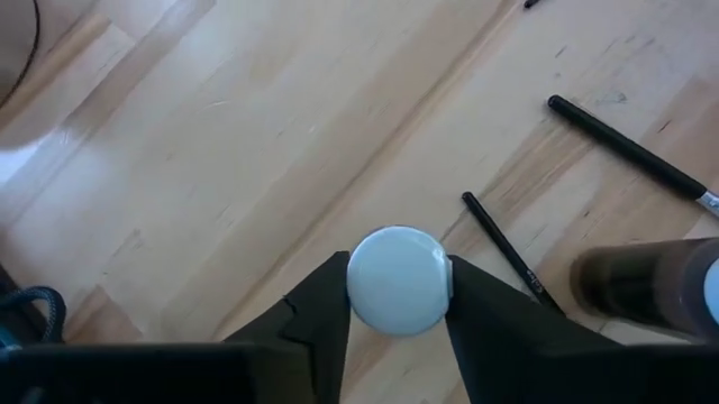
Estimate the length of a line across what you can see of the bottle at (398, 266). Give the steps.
Real span ≈ 2.7 cm
Edge pixels: (398, 226), (398, 336)
Span in the image = 336 - 226 = 110 px
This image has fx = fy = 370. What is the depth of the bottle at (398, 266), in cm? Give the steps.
Depth = focal length · real span / span in the image = 370 · 2.7 / 110 = 9.1 cm
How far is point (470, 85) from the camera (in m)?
0.198
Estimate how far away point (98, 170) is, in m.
0.212
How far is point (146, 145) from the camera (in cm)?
21.1
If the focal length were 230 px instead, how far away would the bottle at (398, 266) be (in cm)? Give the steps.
Depth = focal length · real span / span in the image = 230 · 2.7 / 110 = 5.6 cm
